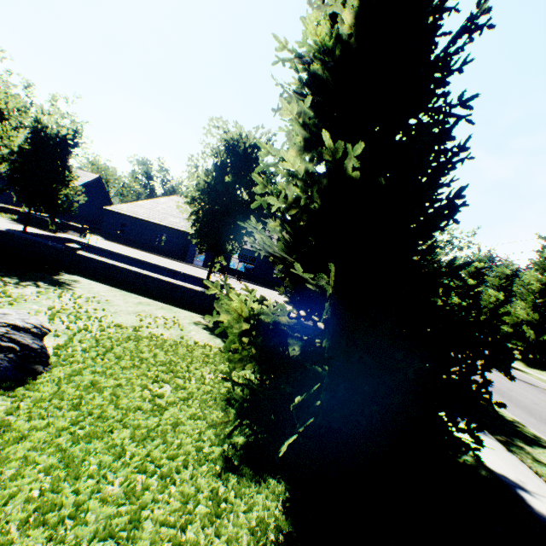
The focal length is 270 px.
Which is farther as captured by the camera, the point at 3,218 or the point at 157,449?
the point at 3,218

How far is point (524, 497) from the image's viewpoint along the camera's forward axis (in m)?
4.23

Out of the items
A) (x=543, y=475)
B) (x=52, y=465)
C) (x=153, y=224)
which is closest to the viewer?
(x=52, y=465)

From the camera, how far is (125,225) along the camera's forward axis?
119 ft

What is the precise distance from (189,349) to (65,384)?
8.84 ft

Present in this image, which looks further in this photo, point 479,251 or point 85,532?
point 479,251

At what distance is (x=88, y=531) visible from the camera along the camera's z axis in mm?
2184

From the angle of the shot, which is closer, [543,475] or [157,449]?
[157,449]

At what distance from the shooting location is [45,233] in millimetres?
20797

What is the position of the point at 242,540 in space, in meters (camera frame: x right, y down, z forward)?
(-0.27, 2.40, 2.45)

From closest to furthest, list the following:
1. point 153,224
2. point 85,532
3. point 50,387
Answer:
point 85,532 < point 50,387 < point 153,224

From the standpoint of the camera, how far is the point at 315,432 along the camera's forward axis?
4117 millimetres

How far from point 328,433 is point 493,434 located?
516 centimetres

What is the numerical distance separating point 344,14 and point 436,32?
1.62m

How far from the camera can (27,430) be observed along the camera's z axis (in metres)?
2.97

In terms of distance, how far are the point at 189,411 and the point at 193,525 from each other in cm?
167

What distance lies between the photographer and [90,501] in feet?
7.86

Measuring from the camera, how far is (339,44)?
4441mm

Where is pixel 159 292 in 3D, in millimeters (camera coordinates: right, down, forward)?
(-4442, 749, 10648)

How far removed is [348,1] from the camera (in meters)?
3.97

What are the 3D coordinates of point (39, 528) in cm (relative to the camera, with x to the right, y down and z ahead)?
(-177, 194, 207)

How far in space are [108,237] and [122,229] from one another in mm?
3662

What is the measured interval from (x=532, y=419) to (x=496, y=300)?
25.2 metres
